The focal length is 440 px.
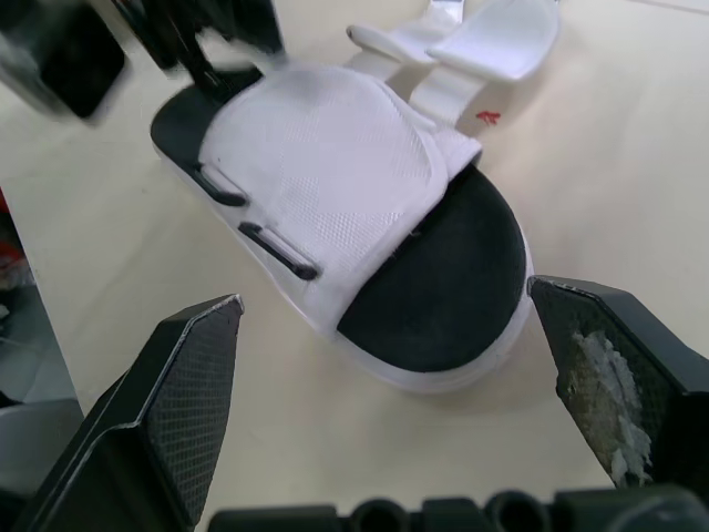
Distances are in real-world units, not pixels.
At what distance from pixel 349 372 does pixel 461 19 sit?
0.203 meters

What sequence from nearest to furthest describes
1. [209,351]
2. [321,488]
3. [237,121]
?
[209,351]
[321,488]
[237,121]

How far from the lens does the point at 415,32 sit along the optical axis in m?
0.238

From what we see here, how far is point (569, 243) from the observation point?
154 millimetres

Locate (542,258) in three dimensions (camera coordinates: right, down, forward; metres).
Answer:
(0.064, -0.003, 0.151)

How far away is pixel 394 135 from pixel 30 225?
0.779ft

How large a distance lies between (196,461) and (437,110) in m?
0.174

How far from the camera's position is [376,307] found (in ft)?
0.502

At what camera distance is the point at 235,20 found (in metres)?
0.170

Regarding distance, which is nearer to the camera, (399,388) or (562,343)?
(562,343)

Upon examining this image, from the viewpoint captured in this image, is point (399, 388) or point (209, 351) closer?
point (209, 351)

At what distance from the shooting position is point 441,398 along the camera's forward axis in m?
0.141

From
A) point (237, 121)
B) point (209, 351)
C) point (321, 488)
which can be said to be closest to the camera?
point (209, 351)

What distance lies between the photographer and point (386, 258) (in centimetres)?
15.5

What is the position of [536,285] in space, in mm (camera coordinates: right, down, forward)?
(41, 4, 100)

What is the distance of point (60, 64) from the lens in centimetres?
15.9

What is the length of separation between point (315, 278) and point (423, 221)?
0.048 m

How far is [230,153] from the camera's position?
18.9 centimetres

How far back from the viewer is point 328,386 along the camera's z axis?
0.496ft

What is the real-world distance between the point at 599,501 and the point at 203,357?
64 mm

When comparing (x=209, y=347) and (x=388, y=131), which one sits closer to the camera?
(x=209, y=347)

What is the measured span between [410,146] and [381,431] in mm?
106

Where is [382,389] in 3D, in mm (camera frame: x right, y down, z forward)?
(9, 41, 147)
